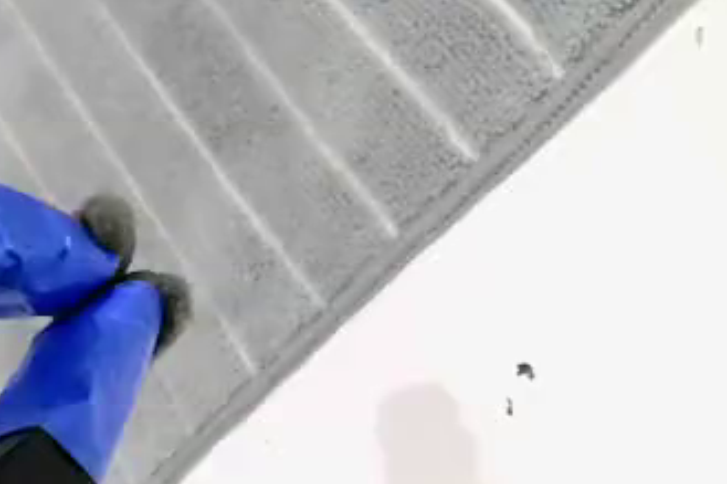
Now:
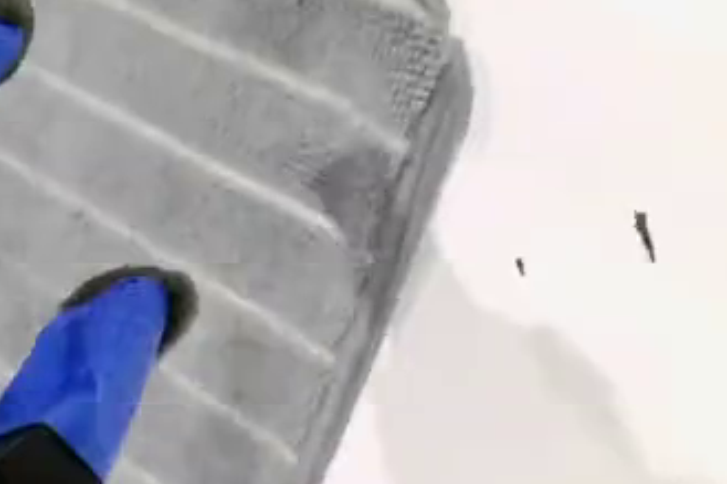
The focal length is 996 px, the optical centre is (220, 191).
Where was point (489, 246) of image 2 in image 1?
[703, 52]
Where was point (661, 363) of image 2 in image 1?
out of view
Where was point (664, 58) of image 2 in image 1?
out of view
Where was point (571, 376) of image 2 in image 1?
out of view
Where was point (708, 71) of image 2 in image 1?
out of view
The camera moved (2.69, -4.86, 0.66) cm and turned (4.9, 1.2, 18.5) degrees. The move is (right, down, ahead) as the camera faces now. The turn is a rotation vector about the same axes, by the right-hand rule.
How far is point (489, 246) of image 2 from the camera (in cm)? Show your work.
In image 1: (703, 52)
Lens distortion: small
With the camera's turn undone = (703, 52) rotated by (-4.9, -1.2, -18.5) degrees = (617, -1)
Disparity in y = -1 - 246 = -247 px
Pixels from centre = -1 - 191 = -192 px
Depth = (focal length · move down - pixels from centre · move ahead) / disparity = (996 · (-4.86) - (-192) · 0.66) / (-247) = (-4840.56 - (-126.72)) / (-247) = -4713.84 / (-247) = 19.1 cm
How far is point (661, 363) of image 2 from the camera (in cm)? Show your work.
In image 1: out of view, so can't triangulate
Estimated depth ≈ 17.8 cm
